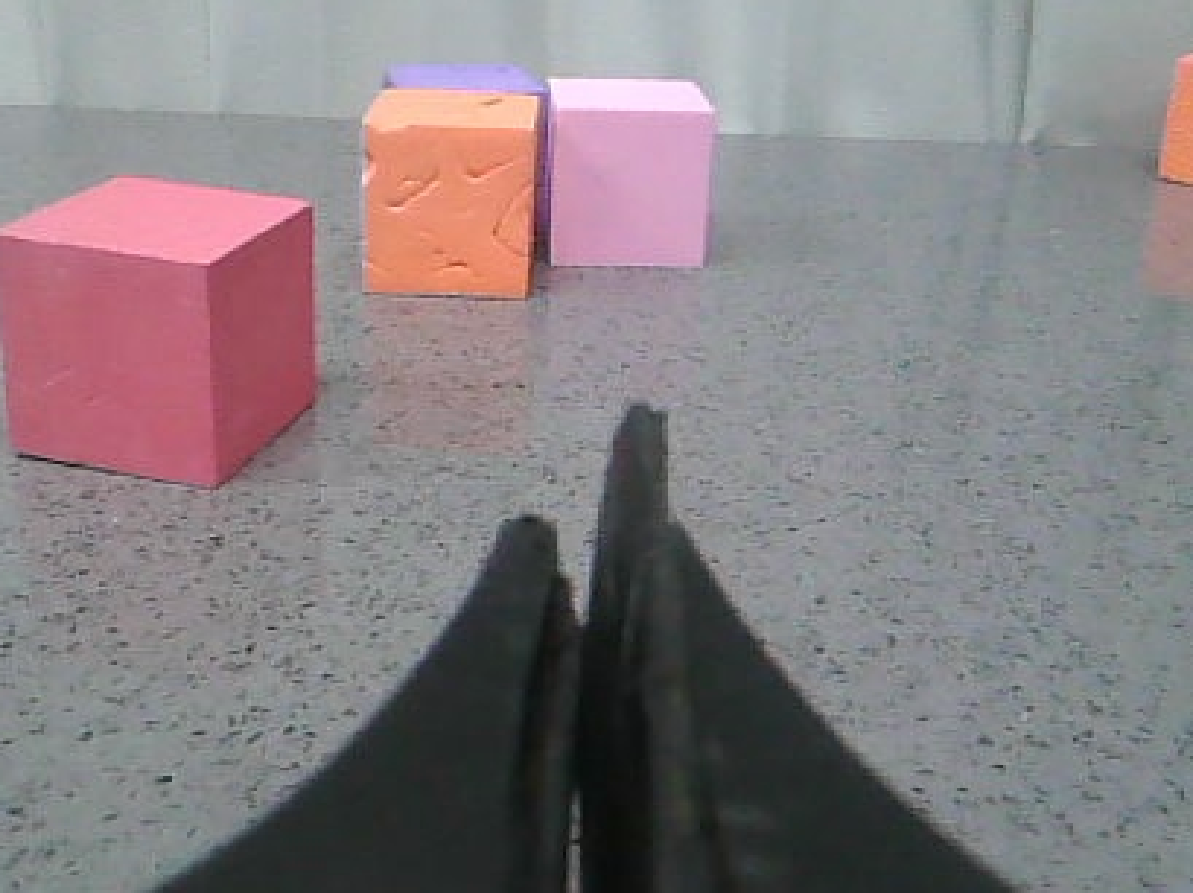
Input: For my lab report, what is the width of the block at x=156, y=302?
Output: 8.0 cm
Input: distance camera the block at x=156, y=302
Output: 35.2 cm
